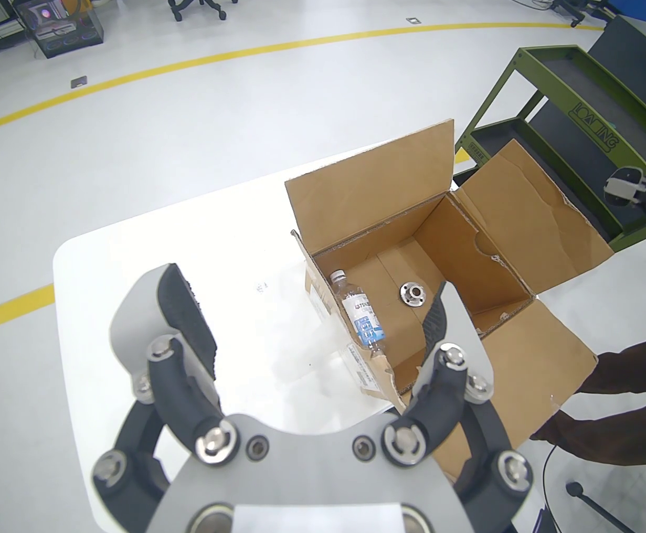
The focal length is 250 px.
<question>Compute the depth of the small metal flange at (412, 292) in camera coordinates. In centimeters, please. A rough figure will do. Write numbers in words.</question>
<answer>Fifty-four centimetres</answer>
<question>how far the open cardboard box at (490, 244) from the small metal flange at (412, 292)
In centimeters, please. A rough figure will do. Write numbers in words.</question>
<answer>Seventeen centimetres</answer>
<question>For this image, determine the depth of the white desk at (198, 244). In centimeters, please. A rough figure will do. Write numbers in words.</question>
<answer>Fifty-five centimetres</answer>
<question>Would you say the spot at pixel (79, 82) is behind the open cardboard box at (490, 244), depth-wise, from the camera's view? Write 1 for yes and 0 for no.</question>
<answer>1</answer>
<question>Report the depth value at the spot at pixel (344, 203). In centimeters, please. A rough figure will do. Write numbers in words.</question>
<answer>Thirty-nine centimetres</answer>
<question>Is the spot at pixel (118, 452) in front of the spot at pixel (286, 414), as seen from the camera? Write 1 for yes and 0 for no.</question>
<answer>1</answer>
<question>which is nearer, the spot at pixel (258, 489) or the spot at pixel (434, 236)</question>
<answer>The spot at pixel (258, 489)</answer>
